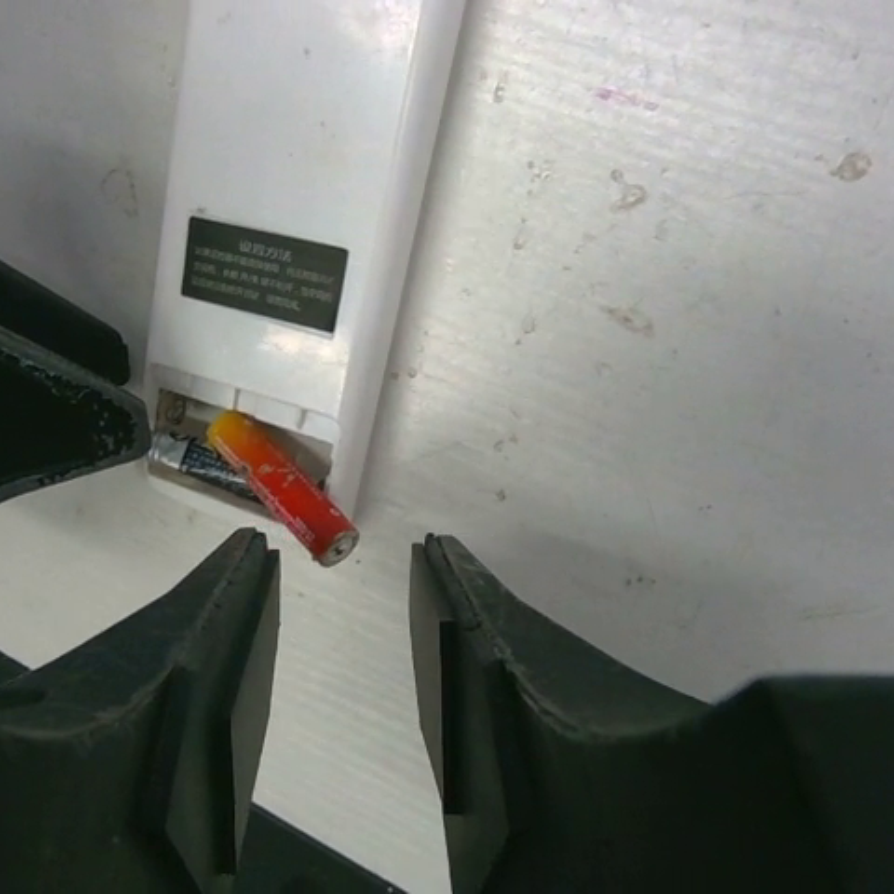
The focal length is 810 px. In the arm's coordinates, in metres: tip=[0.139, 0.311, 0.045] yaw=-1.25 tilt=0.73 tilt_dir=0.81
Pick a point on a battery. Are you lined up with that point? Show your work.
Battery: pixel (291, 494)
Going straight down, the gripper lands at: (412, 487)
Gap right in the image ≈ -0.018 m
Gap up in the image ≈ 0.004 m
Image right, in the arm's axes = (cos(yaw), sin(yaw)) = (cos(-1.25), sin(-1.25)) = (0.315, -0.949)
Image up, in the arm's axes = (-sin(yaw), cos(yaw)) = (0.949, 0.315)
Move = gap right × image right + gap up × image up = -0.018 × (0.315, -0.949) + 0.004 × (0.949, 0.315) = (-0.002, 0.018) m
Goal = tip + move = (0.139, 0.311) + (-0.002, 0.018) = (0.137, 0.329) m
Distance to move = √((-0.002)² + 0.018²) = 0.018 m
Lined up (within 0.02 m)? 0.018 < 0.02, so yes
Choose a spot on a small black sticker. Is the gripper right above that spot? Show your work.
Small black sticker: pixel (269, 274)
Going straight down, the gripper lands at: (412, 487)
Gap right in the image ≈ -0.025 m
Gap up in the image ≈ 0.048 m
Image right, in the arm's axes = (cos(yaw), sin(yaw)) = (cos(-1.25), sin(-1.25)) = (0.315, -0.949)
Image up, in the arm's axes = (-sin(yaw), cos(yaw)) = (0.949, 0.315)
Move = gap right × image right + gap up × image up = -0.025 × (0.315, -0.949) + 0.048 × (0.949, 0.315) = (0.038, 0.039) m
Goal = tip + move = (0.139, 0.311) + (0.038, 0.039) = (0.177, 0.350) m
Distance to move = √(0.038² + 0.039²) = 0.054 m
Lined up (within 0.02 m)? 0.054 ≥ 0.02, so no
